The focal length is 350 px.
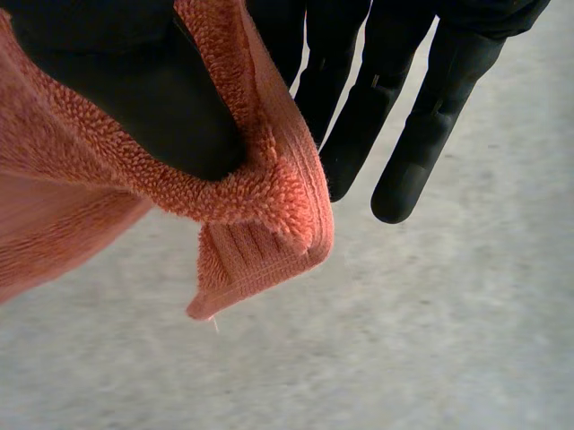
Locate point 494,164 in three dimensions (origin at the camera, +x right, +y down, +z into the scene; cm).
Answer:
(47.3, -10.7, 78.8)

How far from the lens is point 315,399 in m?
0.66

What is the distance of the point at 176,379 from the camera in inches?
22.34

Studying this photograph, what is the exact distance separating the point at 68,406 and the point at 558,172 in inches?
44.14

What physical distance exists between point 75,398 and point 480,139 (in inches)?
35.19

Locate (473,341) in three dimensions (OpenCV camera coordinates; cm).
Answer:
(42.8, 29.4, 79.3)

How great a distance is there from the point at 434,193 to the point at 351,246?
0.22m

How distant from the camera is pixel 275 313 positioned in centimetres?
62.2

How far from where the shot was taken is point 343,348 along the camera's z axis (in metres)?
0.67

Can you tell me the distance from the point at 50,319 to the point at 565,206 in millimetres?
1123

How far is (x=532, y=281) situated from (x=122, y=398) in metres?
0.92

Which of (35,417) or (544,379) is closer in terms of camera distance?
(35,417)

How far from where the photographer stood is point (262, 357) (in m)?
0.62

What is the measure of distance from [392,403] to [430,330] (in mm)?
170

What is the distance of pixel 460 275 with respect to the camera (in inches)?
30.27

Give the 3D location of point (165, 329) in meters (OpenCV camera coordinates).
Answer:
(-0.188, 0.186, 0.558)

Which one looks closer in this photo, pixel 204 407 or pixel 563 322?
pixel 204 407

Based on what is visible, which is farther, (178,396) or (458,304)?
(458,304)

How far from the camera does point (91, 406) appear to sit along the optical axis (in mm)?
526

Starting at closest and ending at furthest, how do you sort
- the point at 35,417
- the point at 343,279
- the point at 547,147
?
the point at 35,417, the point at 343,279, the point at 547,147

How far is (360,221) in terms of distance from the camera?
0.67 m

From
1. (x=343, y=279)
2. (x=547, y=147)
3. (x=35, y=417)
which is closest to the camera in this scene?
(x=35, y=417)

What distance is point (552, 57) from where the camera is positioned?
0.83m
